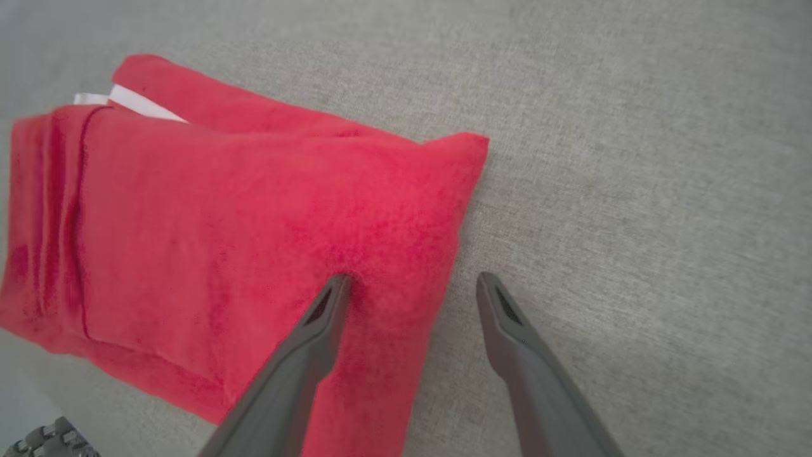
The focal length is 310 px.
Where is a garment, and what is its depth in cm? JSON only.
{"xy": [190, 223], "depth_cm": 12.6}
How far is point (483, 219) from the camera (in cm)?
13.3
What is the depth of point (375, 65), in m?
0.166
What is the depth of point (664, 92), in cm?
13.4
